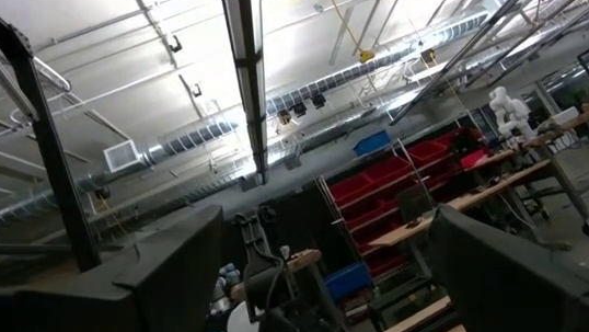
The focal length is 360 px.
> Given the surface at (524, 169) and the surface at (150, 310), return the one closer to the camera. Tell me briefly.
The surface at (150, 310), I think.
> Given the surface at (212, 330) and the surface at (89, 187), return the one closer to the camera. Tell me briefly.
The surface at (212, 330), I think.
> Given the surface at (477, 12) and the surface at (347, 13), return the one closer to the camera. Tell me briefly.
The surface at (347, 13), I think.
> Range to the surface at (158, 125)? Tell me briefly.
4.1m or so.
